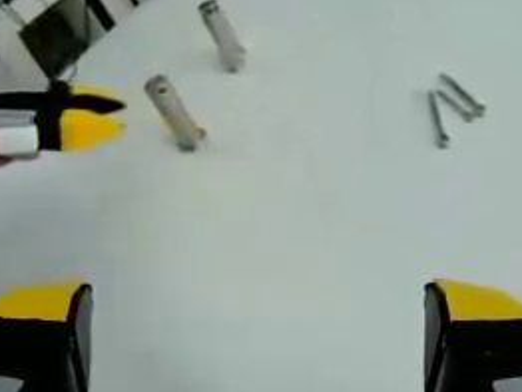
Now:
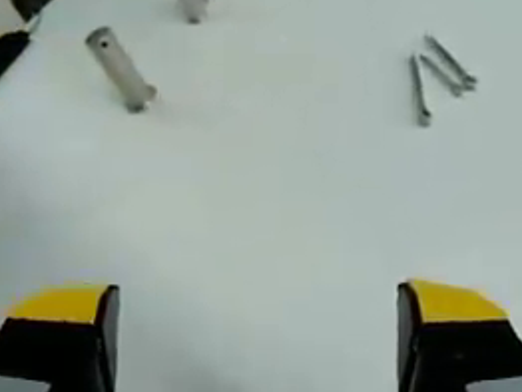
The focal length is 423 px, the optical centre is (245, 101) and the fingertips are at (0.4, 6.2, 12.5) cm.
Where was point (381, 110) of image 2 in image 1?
[401, 142]
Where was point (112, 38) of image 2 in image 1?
[168, 85]
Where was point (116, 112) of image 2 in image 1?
[170, 152]
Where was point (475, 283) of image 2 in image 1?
[499, 285]
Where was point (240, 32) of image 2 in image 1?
[273, 79]
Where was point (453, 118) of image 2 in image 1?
[467, 144]
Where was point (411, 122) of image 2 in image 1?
[430, 149]
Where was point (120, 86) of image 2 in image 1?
[174, 129]
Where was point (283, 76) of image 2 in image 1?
[319, 116]
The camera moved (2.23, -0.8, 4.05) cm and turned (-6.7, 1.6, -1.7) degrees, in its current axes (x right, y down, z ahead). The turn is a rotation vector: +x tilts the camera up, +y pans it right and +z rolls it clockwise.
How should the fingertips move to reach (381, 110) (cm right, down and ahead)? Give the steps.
Match in image 1: (401, 142)
Lens distortion: too large to triangulate
Depth ~ 21.7 cm
Right of the camera ~ 7.2 cm
Down from the camera ~ 0.5 cm
From the fingertips = (right, down, depth) - fingertips = (7.2, 0.5, 21.7) - (0.4, 6.2, 12.5) = (6.8, -5.7, 9.2) cm
Between the fingers? no
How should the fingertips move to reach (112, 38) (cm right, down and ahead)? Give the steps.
Match in image 1: (168, 85)
Lens distortion: too large to triangulate
Depth ~ 27.0 cm
Right of the camera ~ -8.8 cm
Down from the camera ~ -4.2 cm
From the fingertips = (right, down, depth) - fingertips = (-8.8, -4.2, 27.0) - (0.4, 6.2, 12.5) = (-9.2, -10.4, 14.5) cm
Between the fingers? no
